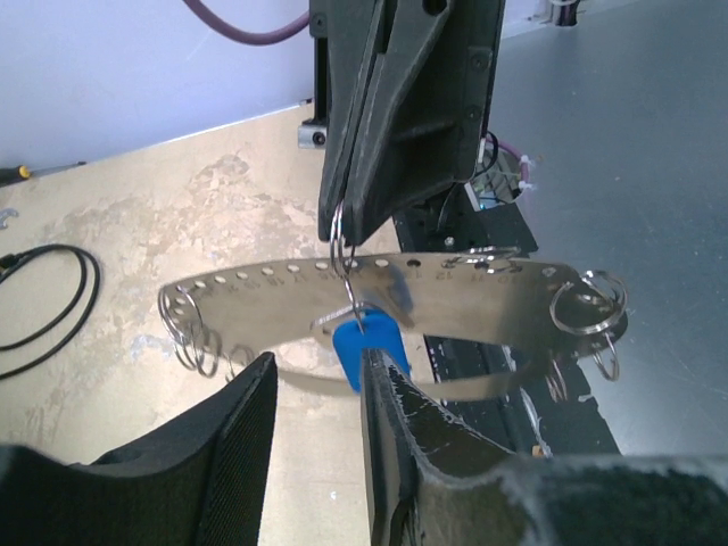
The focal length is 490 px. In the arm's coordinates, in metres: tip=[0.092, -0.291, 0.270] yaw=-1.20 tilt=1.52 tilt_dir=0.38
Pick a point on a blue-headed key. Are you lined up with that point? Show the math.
Blue-headed key: pixel (379, 341)
Where the gripper would land if lowered vertically: (422, 532)
Error right in the image ≈ 0.017 m, ignoring height (the point only appears left of the landing spot because of the viewpoint)
Error up in the image ≈ 0.003 m
Image right, in the arm's axes = (cos(yaw), sin(yaw)) = (cos(-1.20), sin(-1.20)) = (0.362, -0.932)
Image up, in the arm's axes = (-sin(yaw), cos(yaw)) = (0.932, 0.362)
Move = error right × image right + error up × image up = 0.017 × (0.362, -0.932) + 0.003 × (0.932, 0.362) = (0.009, -0.015) m
Target = tip + move = (0.092, -0.291) + (0.009, -0.015) = (0.101, -0.306) m
Length of the move = √(0.009² + (-0.015)²) = 0.017 m
Lined up (within 0.02 m)? 0.017 < 0.02, so yes
